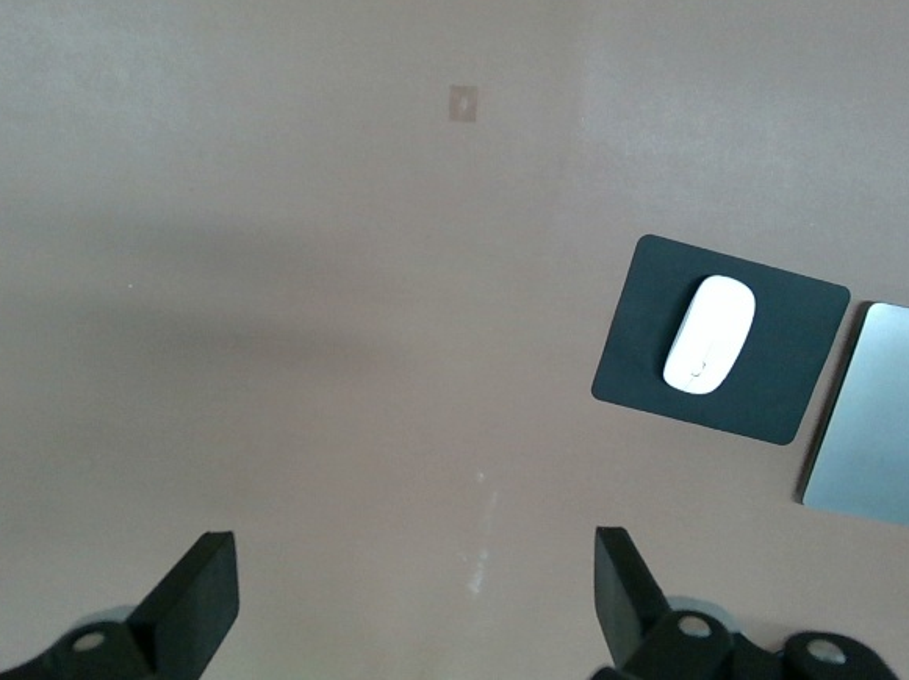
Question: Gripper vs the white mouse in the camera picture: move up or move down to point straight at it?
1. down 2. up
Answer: 2

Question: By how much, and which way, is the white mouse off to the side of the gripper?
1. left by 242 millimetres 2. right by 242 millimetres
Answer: 2

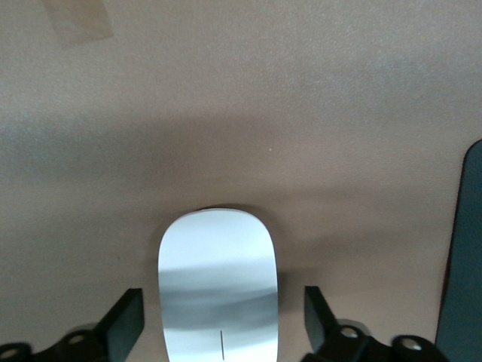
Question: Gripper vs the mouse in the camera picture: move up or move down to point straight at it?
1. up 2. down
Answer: 1

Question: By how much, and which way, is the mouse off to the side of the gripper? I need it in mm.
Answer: Left by 3 millimetres.

